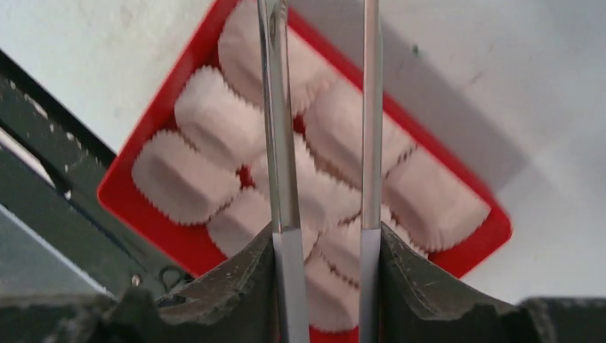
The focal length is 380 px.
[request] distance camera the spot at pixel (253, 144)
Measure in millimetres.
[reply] That's 311 mm.
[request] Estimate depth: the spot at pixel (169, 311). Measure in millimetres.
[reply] Around 67 mm.
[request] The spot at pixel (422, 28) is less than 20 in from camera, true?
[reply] yep
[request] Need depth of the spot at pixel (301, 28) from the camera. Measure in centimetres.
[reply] The depth is 27.0 cm.
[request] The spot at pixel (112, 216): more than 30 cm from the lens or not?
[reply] yep
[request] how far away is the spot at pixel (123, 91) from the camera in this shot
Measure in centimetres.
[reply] It's roughly 34.0 cm from the lens.
